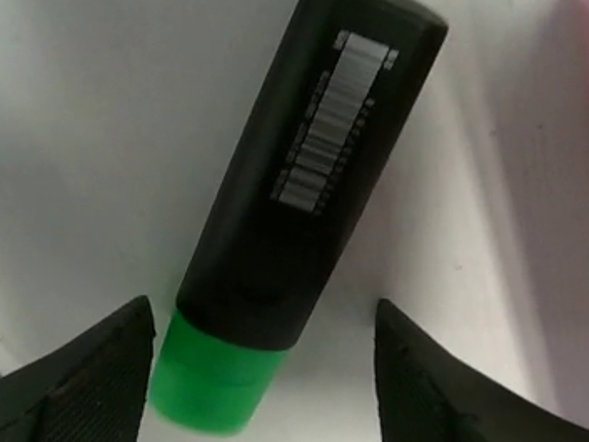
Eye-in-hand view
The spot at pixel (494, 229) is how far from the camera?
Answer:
134 millimeters.
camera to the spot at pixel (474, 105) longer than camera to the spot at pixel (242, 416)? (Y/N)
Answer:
N.
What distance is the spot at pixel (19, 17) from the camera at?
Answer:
115 millimeters.
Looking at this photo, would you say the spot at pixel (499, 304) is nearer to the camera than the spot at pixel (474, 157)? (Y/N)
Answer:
N.
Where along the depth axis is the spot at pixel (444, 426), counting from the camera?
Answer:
83 millimeters.
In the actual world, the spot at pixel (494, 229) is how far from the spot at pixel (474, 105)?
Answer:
28 millimeters.
